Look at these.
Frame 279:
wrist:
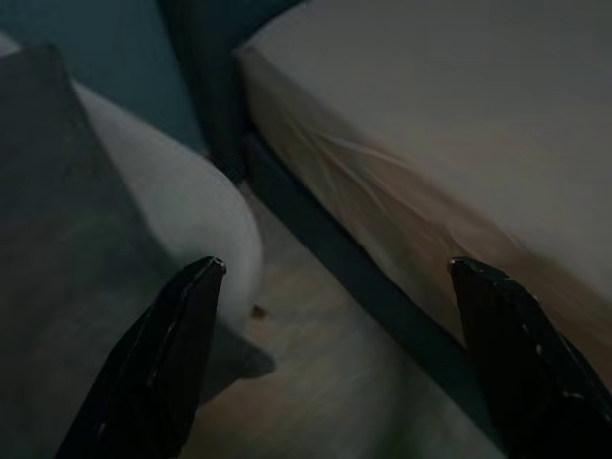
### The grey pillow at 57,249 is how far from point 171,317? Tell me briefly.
Around 10.5 inches.

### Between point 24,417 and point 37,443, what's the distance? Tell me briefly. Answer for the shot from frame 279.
Roughly 0.8 inches in a straight line.

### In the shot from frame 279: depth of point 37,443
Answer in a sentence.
The camera is 10.4 inches from point 37,443.

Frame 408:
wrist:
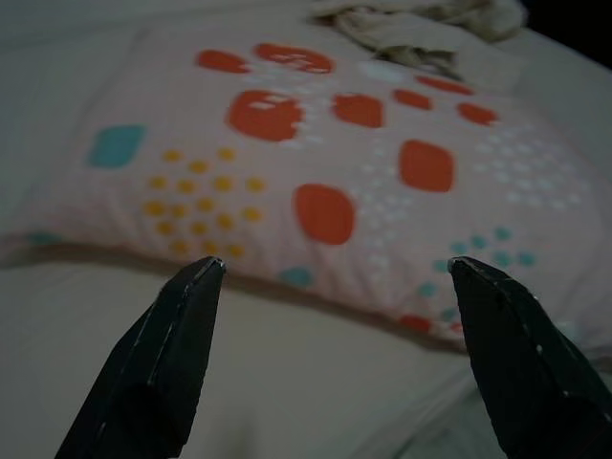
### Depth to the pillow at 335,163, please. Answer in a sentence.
Its depth is about 14.5 inches.

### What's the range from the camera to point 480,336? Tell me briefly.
3.7 inches.

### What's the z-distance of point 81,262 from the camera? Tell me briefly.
Maybe 16.4 inches.

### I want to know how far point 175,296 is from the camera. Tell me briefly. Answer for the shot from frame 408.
Looks like 3.3 inches.

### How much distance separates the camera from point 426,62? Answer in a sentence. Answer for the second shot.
Its depth is about 30.5 inches.

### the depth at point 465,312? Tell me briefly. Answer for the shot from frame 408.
Somewhere near 4.1 inches.

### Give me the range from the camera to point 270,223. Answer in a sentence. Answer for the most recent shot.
I'd estimate 13.5 inches.

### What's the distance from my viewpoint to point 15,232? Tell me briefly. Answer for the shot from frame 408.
About 14.3 inches from the camera.

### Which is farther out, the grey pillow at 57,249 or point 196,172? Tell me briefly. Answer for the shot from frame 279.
Probably point 196,172.

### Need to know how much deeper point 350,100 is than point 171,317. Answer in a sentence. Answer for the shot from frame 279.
That's about 17.0 inches.

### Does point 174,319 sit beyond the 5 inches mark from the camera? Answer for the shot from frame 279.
no

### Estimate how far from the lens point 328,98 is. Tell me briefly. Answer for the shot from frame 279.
Maybe 20.6 inches.

